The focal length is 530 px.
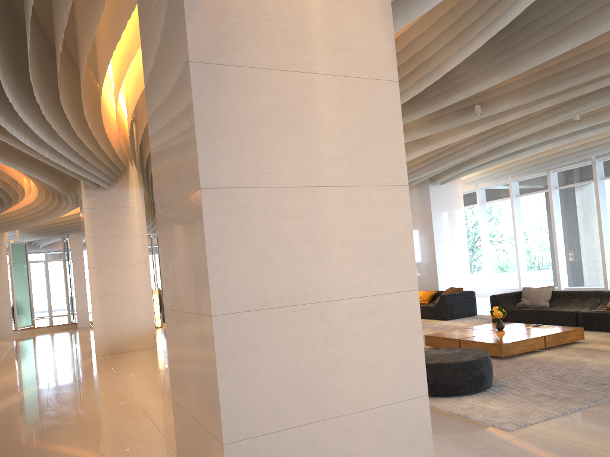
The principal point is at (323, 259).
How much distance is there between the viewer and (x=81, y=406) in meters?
6.52

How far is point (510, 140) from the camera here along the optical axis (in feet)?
33.1

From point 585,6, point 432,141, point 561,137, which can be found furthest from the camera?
point 561,137

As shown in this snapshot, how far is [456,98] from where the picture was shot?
7.15m

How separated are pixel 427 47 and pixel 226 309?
179 inches

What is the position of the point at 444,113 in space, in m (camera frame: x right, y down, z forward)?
(1.92, -2.30, 8.36)

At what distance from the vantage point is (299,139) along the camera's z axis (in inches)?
112

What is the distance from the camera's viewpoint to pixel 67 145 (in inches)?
339

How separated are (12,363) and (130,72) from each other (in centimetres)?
726

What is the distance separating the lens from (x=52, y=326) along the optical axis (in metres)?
19.5

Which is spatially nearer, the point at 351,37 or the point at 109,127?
the point at 351,37

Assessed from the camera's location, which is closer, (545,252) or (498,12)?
(498,12)

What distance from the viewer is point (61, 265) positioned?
26378 mm

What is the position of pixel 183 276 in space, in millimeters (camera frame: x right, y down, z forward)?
(-803, 101, 3042)

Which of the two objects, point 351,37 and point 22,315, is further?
point 22,315

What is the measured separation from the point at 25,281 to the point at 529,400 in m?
19.8

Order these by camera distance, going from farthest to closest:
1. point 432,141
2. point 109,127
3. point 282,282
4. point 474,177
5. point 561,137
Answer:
point 474,177
point 561,137
point 432,141
point 109,127
point 282,282

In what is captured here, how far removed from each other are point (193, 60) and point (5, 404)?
6.42 meters

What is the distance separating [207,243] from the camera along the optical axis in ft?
8.45

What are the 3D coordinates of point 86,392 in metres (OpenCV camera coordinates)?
(-3.30, 1.86, 7.35)

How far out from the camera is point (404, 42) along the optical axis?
5.97 metres

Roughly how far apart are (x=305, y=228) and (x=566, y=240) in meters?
13.5

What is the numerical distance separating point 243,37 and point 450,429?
337 centimetres
